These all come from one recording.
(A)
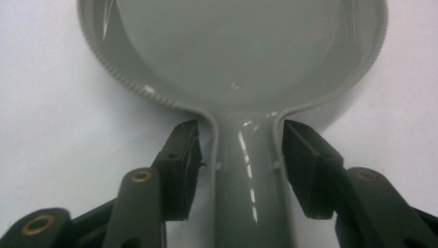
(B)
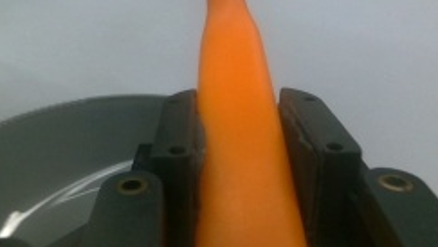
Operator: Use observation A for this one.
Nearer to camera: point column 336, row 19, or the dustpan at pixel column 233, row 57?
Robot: dustpan at pixel column 233, row 57
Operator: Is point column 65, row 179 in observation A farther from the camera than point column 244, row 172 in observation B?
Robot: yes
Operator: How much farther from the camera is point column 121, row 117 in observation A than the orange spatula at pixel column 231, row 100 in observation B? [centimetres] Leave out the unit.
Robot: 2.6
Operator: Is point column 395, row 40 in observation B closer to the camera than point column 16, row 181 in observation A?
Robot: no
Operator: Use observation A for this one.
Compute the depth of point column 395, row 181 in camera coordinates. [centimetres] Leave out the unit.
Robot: 12.1
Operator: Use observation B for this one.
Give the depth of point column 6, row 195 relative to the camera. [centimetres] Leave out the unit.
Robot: 16.9
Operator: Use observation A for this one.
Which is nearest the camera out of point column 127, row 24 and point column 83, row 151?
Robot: point column 83, row 151
